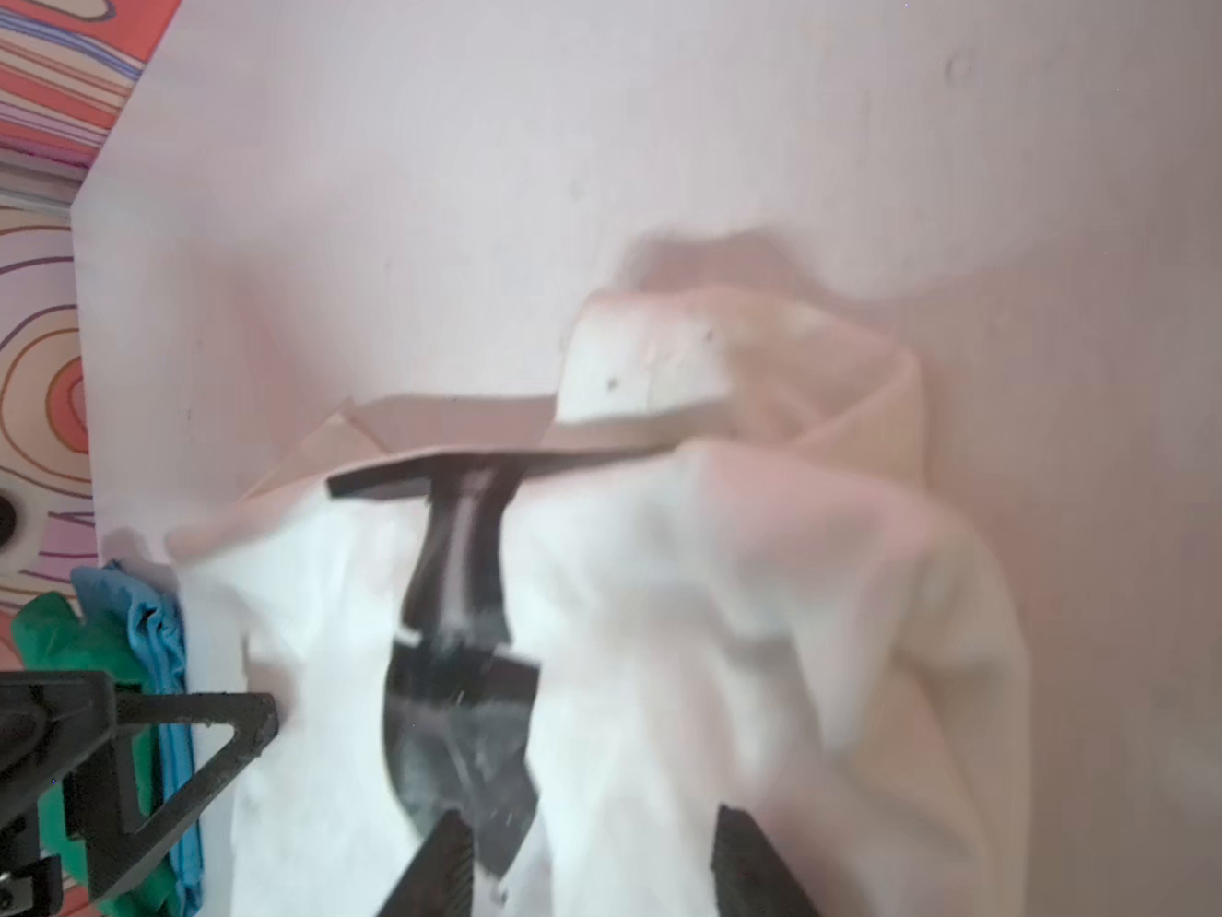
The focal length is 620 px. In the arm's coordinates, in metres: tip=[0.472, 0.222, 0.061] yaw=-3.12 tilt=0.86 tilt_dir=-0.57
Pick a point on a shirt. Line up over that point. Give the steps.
Shirt: at (693, 659)
Spot straight below the gripper: (657, 797)
Error right in the picture ≈ 0.006 m
Error up in the picture ≈ 0.024 m
Picture right, in the arm's axes = (cos(yaw), sin(yaw)) = (cos(-3.12), sin(-3.12)) = (-1.000, -0.022)
Picture up, in the arm's axes = (-sin(yaw), cos(yaw)) = (0.022, -1.000)
Move = error right * picture right + error up * picture up = 0.006 * (-1.000, -0.022) + 0.024 * (0.022, -1.000) = (-0.005, -0.024) m
New position = tip + move = (0.472, 0.222) + (-0.005, -0.024) = (0.467, 0.198) m
Length of the move = sqrt((-0.005)^2 + (-0.024)^2) = 0.025 m
Lined up before moving (within 0.02 m)? 0.025 >= 0.02, so no
